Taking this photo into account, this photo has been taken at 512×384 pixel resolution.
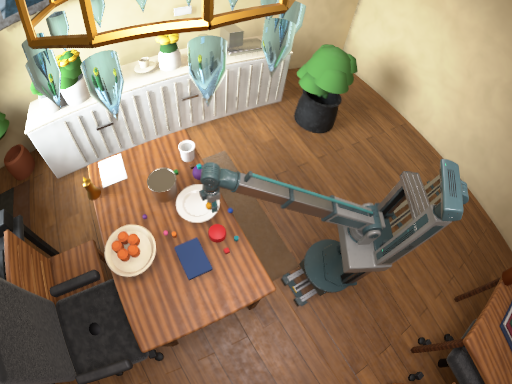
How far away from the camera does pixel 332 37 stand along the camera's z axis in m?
3.672

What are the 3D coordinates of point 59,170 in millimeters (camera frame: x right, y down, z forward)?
(-2086, -228, 2267)

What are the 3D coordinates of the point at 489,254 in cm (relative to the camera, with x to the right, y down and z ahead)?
(295.8, 79.2, 236.5)

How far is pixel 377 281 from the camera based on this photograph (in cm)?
212.3

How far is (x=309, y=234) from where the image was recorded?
2.326 m

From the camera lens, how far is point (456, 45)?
2.294 meters

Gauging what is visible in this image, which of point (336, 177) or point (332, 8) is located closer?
point (336, 177)

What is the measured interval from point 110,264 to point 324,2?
398.6cm

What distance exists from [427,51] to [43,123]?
178.26 inches

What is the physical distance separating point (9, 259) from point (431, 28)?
4682mm

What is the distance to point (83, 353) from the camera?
110.5 cm

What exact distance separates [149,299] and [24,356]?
28.63 inches

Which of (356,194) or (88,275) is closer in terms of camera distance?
(88,275)

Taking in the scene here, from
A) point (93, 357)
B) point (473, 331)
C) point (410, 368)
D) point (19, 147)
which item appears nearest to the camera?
point (93, 357)

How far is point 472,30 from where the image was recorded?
6.542ft

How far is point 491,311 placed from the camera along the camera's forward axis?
1.263 metres

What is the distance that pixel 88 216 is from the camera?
216.6cm

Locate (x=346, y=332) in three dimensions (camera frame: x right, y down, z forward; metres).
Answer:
(0.736, 1.143, 1.859)

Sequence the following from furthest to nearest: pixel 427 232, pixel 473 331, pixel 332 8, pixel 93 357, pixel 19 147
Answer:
pixel 332 8, pixel 19 147, pixel 473 331, pixel 93 357, pixel 427 232

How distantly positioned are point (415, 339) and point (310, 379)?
1.045m

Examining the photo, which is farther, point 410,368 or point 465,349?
point 410,368

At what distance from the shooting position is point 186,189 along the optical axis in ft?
5.125

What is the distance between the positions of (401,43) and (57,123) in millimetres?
4356
